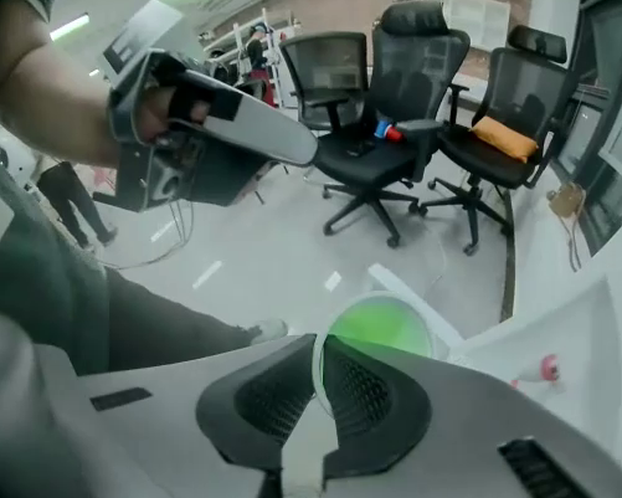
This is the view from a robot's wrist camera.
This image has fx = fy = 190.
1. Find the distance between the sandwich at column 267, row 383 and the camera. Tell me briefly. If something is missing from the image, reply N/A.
N/A
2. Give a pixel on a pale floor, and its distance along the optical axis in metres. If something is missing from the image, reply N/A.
column 267, row 252, 1.04 meters
